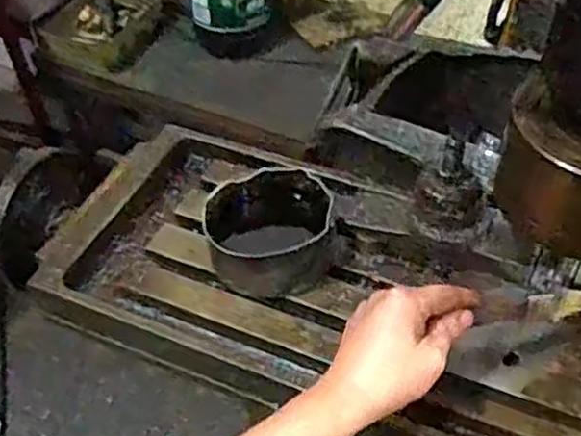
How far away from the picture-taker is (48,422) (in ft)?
4.881

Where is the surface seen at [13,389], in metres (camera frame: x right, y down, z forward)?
(-0.614, 0.382, 1.530)

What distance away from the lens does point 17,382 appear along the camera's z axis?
1536 millimetres

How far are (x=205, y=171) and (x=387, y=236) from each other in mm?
225

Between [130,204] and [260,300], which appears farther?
[130,204]

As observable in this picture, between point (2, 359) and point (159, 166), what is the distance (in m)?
1.063

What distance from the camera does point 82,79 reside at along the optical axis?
1587mm

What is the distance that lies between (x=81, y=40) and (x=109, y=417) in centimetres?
81.5

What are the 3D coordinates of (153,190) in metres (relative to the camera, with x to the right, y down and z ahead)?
(-0.138, -0.027, 0.712)

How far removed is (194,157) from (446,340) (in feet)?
1.265

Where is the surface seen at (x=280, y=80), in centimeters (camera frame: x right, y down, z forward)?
(-2.4, -31.8, 168.0)

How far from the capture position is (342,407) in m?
0.413

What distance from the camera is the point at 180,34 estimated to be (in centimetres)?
161.2

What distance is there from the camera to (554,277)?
550mm

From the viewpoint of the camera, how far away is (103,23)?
165.3 centimetres

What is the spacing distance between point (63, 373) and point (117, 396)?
134 mm

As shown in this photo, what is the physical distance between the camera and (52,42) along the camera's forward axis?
1692 millimetres

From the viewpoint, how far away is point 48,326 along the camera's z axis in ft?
5.289

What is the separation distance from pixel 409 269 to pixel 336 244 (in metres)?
0.070
